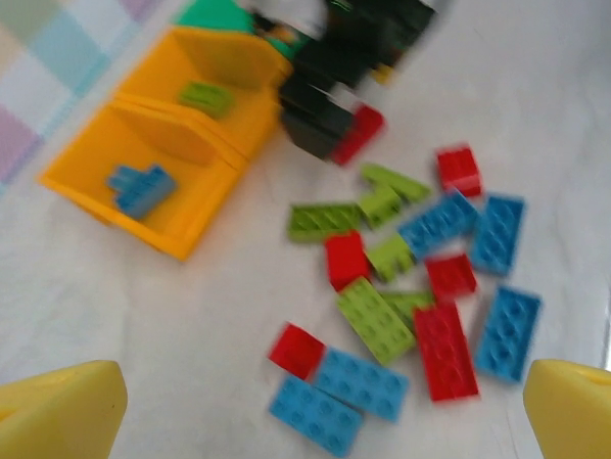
Aligning the claw with the small blue brick at [328, 422] in the gripper's frame takes 0.5 cm to the right and 17.3 cm down.
The small blue brick at [328, 422] lies ahead of the gripper tips, along the gripper axis, by 12.5 cm.
Taken left-right from the claw, the lime green brick at [371, 316] is located 3.8 cm to the right.
Along where the gripper points, the separation between its tips and the lime green brick at [371, 316] is 17.6 cm.
